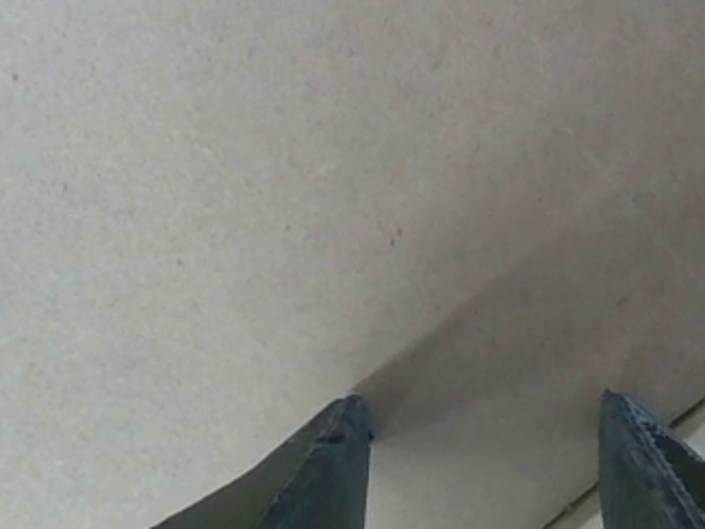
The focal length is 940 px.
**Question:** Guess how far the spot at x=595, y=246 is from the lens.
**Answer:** 141 mm

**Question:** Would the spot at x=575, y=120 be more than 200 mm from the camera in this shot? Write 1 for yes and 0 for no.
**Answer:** 0

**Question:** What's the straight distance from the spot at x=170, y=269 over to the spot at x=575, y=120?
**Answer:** 66 mm

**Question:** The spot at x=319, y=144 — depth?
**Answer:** 142 mm

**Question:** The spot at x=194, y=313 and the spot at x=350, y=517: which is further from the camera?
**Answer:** The spot at x=194, y=313

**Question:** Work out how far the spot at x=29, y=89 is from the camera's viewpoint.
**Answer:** 143 mm

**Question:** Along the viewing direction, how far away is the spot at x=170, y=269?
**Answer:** 151 mm

